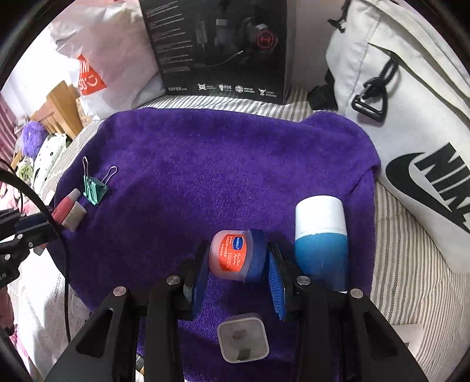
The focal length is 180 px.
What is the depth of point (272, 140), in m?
0.161
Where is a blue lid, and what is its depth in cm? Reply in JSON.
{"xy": [260, 248], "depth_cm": 10.9}
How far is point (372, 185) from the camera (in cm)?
11.3
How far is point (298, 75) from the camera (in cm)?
24.7
